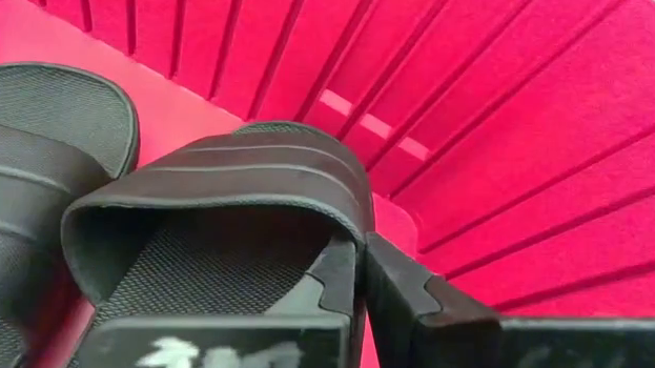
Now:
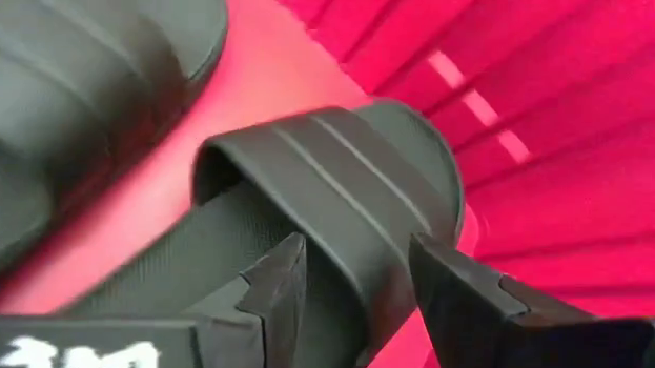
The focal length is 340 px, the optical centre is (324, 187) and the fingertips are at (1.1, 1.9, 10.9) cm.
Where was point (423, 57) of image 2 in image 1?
[314, 99]
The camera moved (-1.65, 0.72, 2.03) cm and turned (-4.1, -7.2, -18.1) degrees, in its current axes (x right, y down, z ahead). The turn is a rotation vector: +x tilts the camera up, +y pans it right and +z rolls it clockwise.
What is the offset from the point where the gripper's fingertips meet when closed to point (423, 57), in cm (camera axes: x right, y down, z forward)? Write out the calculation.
Match in image 1: (314, 99)
Lens distortion: small
Without the rotation = (314, 99) rotated by (4.1, 7.2, 18.1) degrees = (389, 80)
Shift in x = 389 - 423 = -34 px
Pixels from centre = 389 - 324 = 65 px
Depth = (focal length * move right - pixels from centre * move ahead) / shift = (340 * (-1.65) - 65 * 2.03) / (-34) = (-561 - 131.95) / (-34) = -692.95 / (-34) = 20.4 cm
Right of the camera = (x - centre x) * depth / focal length = (423 - 324) * 20.4 / 340 = 5.9 cm
Down from the camera = (y - centre y) * depth / focal length = (57 - 187) * 20.4 / 340 = -7.8 cm
Offset = (right, down, depth) - fingertips = (5.9, -7.8, 20.4) - (1.1, 1.9, 10.9) = (4.8, -9.7, 9.5) cm
Between the fingers? no
